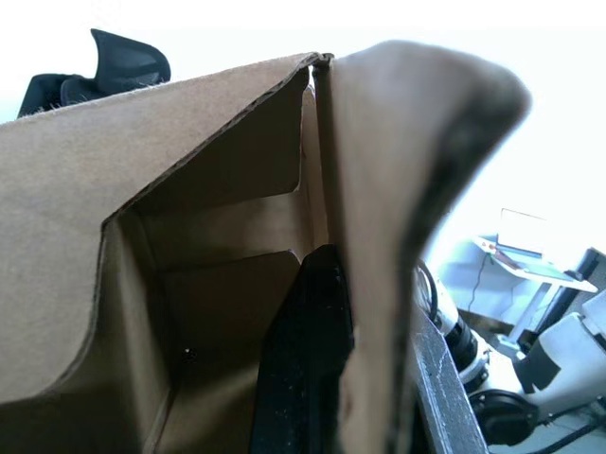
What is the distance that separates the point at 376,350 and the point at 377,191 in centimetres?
3.5

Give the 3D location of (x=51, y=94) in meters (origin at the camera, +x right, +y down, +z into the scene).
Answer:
(-0.521, -0.271, 0.765)

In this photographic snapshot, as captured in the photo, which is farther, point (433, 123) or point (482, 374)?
point (482, 374)

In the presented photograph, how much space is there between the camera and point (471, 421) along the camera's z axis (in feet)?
0.221

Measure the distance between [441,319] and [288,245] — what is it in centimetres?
20.9

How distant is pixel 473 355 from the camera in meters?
0.331

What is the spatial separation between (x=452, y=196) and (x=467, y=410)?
0.041 meters

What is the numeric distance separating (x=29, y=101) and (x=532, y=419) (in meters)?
0.992

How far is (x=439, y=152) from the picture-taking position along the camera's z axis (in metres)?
0.066

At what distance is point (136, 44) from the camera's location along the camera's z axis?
0.836 metres

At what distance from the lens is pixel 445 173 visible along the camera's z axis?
6.5 centimetres

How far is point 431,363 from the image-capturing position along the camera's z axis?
0.077 meters

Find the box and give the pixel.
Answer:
[189,246]

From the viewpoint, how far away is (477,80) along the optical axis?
0.203ft

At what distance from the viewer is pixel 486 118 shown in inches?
2.39

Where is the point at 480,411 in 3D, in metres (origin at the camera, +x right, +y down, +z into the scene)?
(0.154, 0.163, 0.320)

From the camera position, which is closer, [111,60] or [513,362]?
[513,362]
